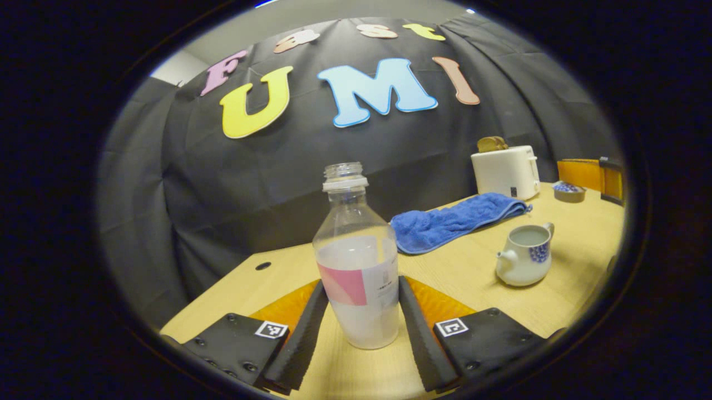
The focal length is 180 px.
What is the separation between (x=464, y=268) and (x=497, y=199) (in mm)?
329

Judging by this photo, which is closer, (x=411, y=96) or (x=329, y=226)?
(x=329, y=226)

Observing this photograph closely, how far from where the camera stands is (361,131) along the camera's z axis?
22.06 inches

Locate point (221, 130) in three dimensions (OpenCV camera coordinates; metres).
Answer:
(-0.560, -0.340, 0.527)

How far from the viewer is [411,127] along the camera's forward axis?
1.852ft

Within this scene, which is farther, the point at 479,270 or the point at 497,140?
the point at 497,140

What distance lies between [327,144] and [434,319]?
59.0 centimetres

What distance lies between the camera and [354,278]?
0.099m

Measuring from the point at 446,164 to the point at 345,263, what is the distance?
2.141ft

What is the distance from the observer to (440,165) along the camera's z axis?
0.606m

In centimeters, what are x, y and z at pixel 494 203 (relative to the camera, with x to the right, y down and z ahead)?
(42.8, 0.4, 43.0)

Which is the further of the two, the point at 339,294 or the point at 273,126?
the point at 273,126

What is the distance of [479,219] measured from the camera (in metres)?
0.392

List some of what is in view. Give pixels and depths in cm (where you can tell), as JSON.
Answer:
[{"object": "teapot", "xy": [525, 254]}, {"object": "water bottle", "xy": [358, 260]}, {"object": "counter", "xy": [478, 266], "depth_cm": 24.5}]

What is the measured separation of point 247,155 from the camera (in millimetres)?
555

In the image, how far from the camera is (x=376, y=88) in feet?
1.731

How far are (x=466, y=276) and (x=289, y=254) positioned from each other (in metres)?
0.542

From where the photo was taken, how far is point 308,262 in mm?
470
